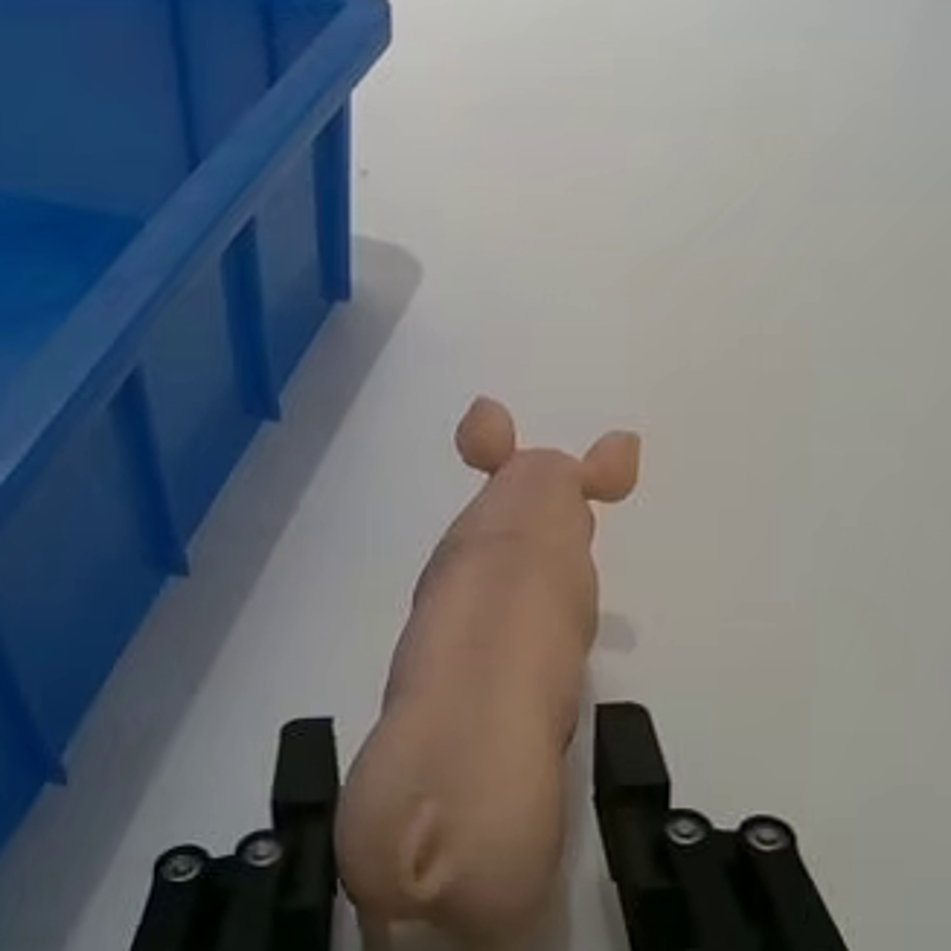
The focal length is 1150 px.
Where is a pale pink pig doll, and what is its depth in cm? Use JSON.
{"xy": [449, 815], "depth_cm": 14.9}
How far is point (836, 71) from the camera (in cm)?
39.7
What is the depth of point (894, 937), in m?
0.18
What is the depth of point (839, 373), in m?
0.28
